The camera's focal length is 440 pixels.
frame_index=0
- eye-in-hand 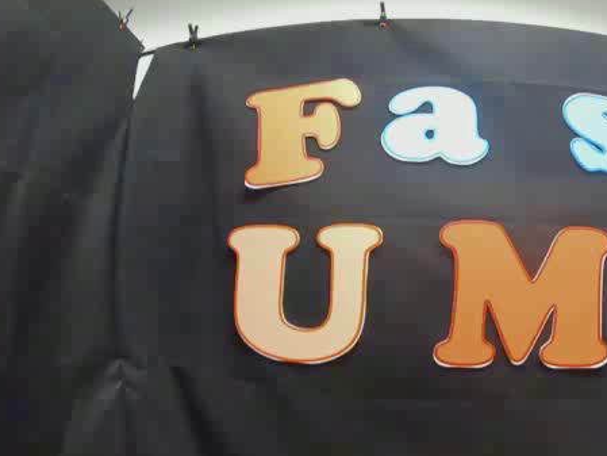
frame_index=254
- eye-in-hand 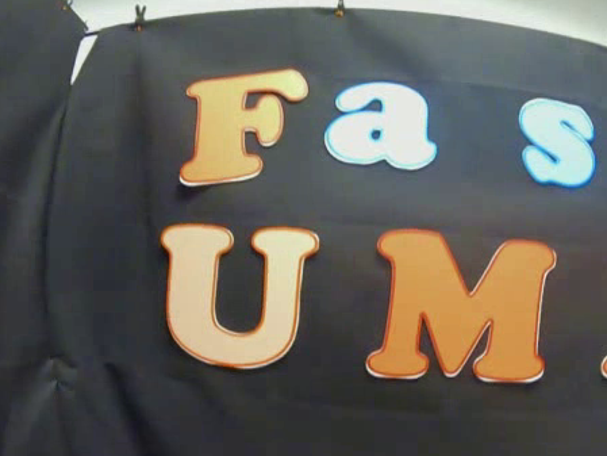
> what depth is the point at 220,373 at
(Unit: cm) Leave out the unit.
79.5
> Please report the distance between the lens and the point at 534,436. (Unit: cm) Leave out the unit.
67.3
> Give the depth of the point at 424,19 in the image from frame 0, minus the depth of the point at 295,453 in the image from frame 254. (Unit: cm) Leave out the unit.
26.4
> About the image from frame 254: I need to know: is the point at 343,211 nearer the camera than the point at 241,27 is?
Yes
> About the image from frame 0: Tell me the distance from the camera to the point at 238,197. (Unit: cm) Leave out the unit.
94.6
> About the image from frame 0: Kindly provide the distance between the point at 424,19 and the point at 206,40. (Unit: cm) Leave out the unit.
61.5
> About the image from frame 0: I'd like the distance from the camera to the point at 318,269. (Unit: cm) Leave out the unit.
83.7
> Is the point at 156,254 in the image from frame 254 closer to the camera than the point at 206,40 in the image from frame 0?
Yes
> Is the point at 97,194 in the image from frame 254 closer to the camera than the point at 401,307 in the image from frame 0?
No
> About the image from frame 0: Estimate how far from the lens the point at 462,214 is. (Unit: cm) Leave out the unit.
79.5
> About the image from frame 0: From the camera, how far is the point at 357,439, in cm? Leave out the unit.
71.1
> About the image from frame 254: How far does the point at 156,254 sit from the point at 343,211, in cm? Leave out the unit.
40.4
